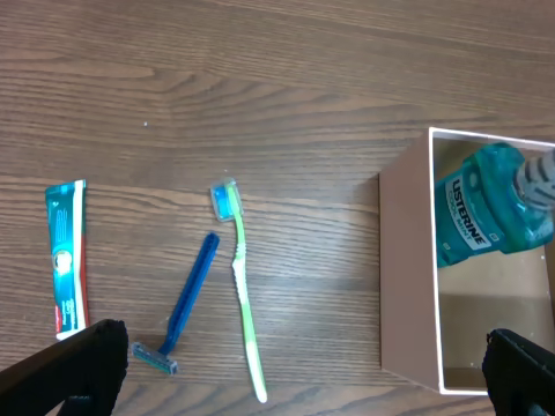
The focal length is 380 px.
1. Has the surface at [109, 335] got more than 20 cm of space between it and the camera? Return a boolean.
false
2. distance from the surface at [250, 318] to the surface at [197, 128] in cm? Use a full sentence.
The straight-line distance between the surface at [250, 318] and the surface at [197, 128] is 18.1 cm.
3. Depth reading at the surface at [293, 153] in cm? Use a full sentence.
Relative to the camera, the surface at [293, 153] sits at a depth of 36.6 cm.
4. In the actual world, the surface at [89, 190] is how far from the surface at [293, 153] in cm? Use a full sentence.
The Euclidean distance from the surface at [89, 190] to the surface at [293, 153] measures 18.4 cm.
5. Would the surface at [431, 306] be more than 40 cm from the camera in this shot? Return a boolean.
false
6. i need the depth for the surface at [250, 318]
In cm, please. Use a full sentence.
The camera is separated from the surface at [250, 318] by 31.8 cm.
